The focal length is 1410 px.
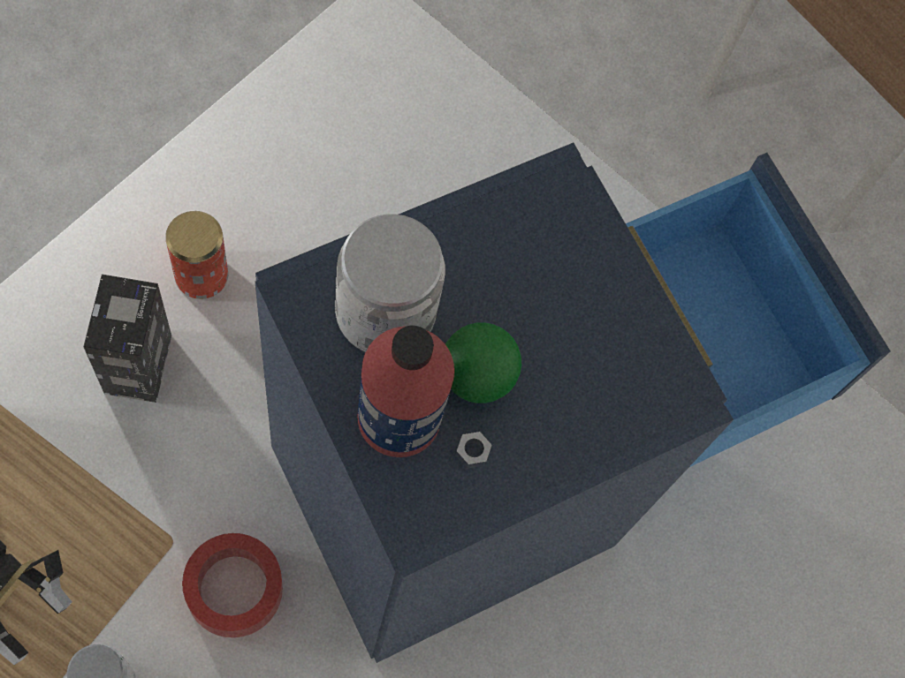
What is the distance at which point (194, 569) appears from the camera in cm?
157.9

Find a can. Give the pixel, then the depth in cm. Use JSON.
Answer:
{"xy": [197, 254], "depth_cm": 163.2}

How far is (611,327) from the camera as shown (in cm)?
122.5

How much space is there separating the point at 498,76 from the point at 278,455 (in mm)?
608

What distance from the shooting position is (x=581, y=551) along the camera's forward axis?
156.1 cm

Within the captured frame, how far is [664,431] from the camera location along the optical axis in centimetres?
119.6

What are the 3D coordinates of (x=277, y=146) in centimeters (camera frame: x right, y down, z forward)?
(-22.6, -24.9, 182.6)

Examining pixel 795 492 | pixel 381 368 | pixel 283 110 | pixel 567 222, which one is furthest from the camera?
pixel 283 110

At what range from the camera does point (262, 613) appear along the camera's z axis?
1569mm

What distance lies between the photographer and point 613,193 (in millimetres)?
1847

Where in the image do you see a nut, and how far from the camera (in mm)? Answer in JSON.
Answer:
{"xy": [477, 440], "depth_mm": 1168}

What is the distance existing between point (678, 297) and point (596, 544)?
29.4cm

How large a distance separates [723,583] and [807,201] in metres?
1.349

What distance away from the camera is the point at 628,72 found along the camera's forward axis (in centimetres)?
290.5

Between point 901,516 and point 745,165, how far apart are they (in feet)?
4.138

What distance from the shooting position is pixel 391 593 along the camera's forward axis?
122.8cm

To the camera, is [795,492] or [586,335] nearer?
[586,335]

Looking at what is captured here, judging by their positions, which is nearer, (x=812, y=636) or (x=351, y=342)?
(x=351, y=342)

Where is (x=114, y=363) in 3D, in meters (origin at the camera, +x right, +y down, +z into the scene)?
(-0.377, 0.027, 1.573)
